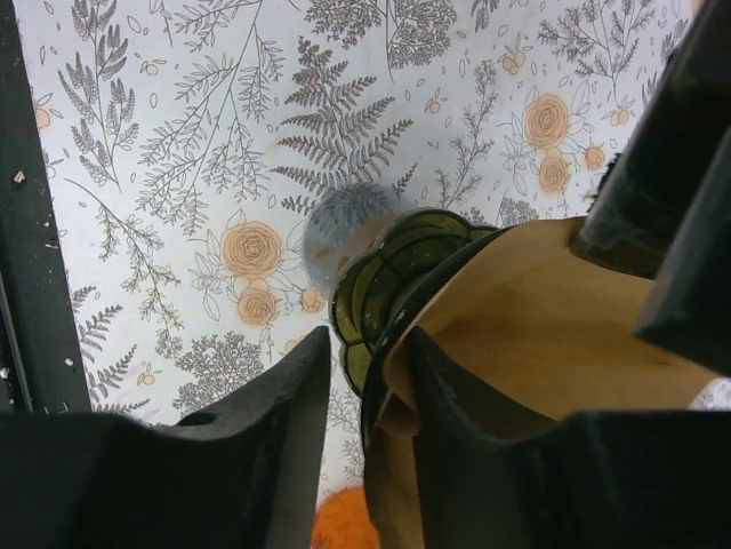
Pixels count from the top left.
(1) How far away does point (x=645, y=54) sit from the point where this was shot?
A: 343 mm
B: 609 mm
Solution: A
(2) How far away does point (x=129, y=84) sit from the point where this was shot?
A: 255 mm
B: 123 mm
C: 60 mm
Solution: A
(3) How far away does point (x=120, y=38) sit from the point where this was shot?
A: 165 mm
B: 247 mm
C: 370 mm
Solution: B
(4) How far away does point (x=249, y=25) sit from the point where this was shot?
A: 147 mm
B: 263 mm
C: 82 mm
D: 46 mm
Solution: B
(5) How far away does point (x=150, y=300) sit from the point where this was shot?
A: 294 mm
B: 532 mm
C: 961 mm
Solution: A
